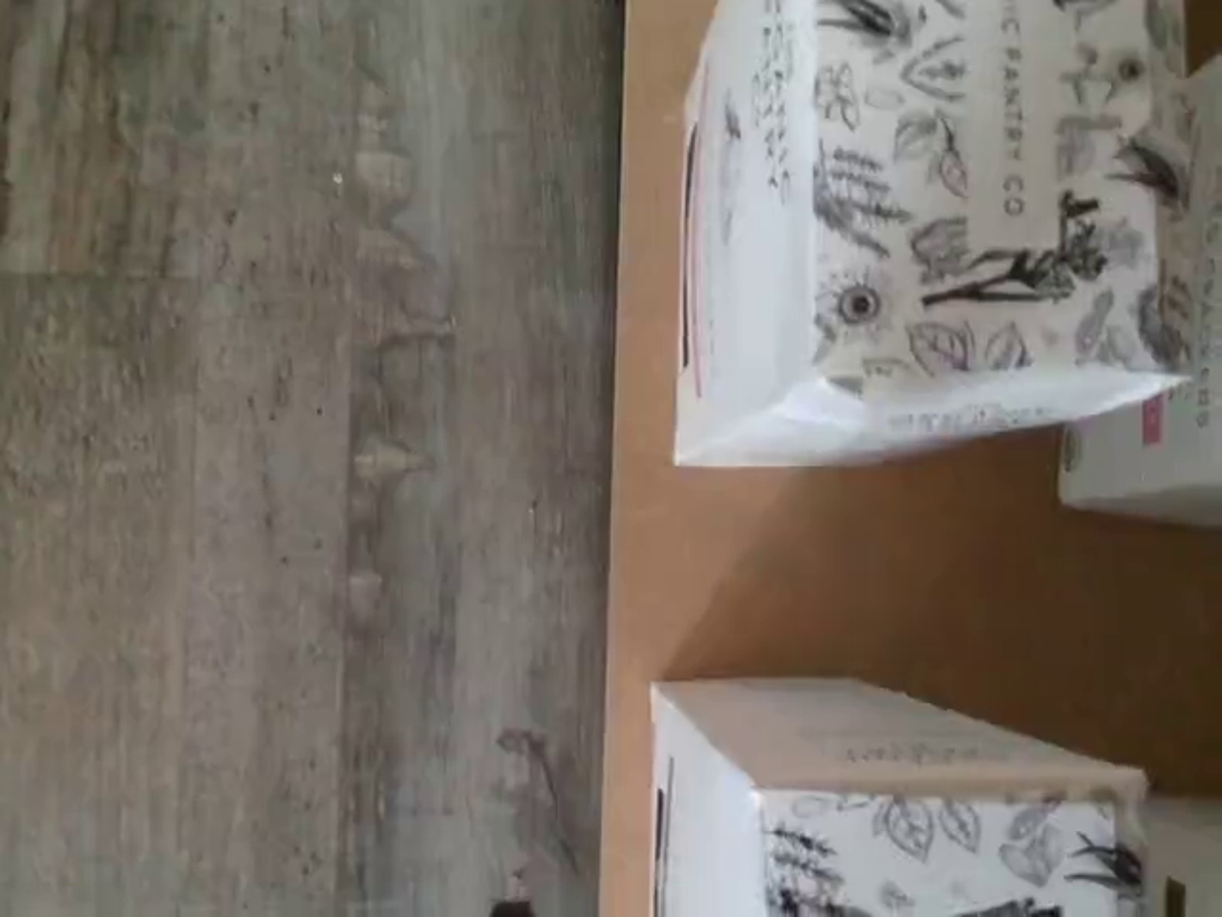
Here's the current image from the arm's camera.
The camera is 366 mm above the shelf.
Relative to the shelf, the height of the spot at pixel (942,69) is 185 mm.
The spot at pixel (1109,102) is 186 mm above the shelf.
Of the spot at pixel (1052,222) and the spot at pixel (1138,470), the spot at pixel (1138,470) is lower.
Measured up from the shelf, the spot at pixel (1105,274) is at 188 mm.
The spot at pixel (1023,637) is 0 mm above the shelf.
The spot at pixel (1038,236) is 187 mm above the shelf.
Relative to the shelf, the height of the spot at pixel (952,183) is 186 mm.
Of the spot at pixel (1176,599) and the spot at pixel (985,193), the spot at pixel (1176,599) is lower.
